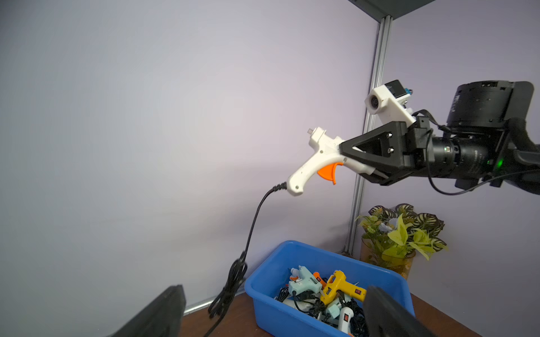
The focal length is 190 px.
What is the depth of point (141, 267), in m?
0.49
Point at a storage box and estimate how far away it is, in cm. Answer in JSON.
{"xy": [280, 320], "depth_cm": 46.1}
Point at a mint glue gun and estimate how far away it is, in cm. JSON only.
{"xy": [306, 282], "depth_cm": 57.1}
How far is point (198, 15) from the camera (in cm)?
42.6
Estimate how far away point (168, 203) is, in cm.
48.9
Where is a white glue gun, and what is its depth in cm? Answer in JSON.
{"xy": [323, 163], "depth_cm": 27.8}
